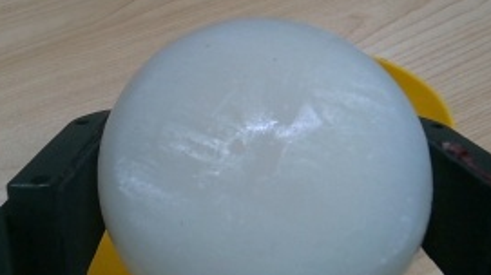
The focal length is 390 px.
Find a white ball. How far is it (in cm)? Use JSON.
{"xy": [265, 181], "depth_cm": 6.8}
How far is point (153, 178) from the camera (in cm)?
7.0
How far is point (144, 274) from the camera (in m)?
0.069
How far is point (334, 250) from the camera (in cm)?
6.5
